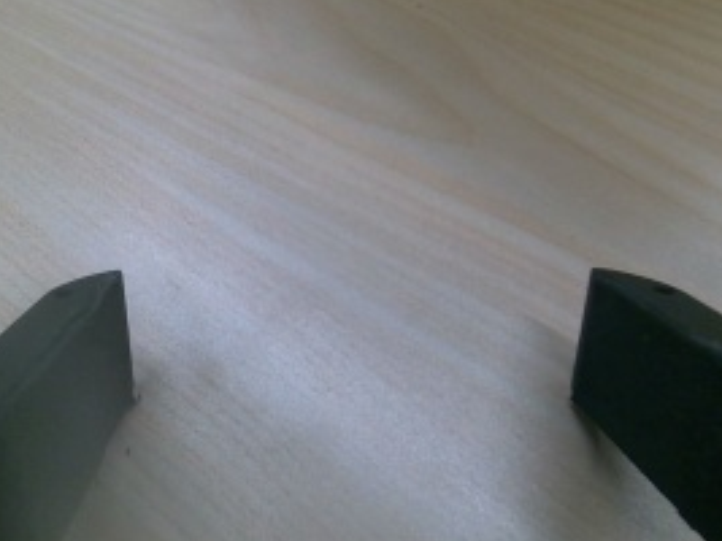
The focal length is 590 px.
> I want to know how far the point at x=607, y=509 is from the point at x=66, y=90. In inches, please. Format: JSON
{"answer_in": 5.5}
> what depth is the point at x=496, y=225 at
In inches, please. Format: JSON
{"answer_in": 4.8}
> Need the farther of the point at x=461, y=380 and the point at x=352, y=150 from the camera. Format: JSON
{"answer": "point at x=352, y=150"}
